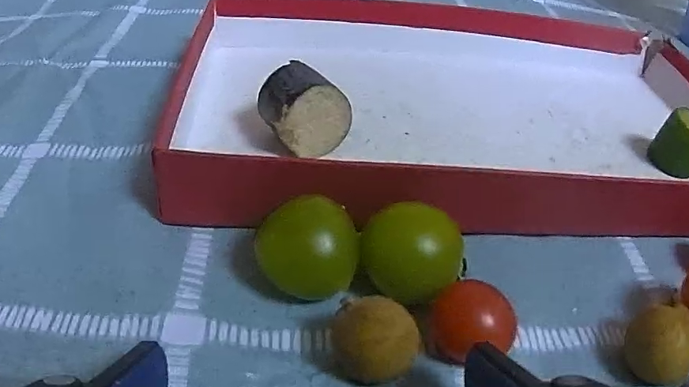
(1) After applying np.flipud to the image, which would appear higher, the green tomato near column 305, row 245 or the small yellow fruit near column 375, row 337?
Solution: the small yellow fruit
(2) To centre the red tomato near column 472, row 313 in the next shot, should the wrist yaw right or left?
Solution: right
